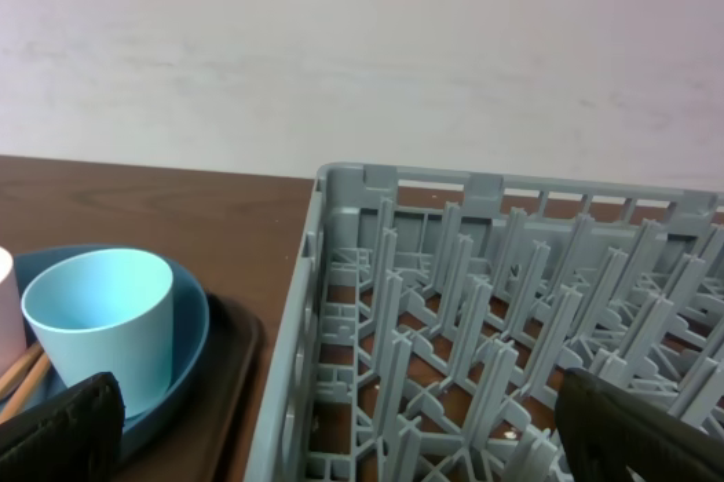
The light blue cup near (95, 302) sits 23.5 centimetres from the gripper's fingertips.
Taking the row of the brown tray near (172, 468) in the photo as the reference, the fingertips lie above it.
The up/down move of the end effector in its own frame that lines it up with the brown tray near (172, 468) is 14.3 centimetres down.
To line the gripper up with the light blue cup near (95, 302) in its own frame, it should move 14.7 centimetres to the left and 7.6 centimetres down.
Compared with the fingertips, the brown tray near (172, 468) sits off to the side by 8.7 centimetres to the left.
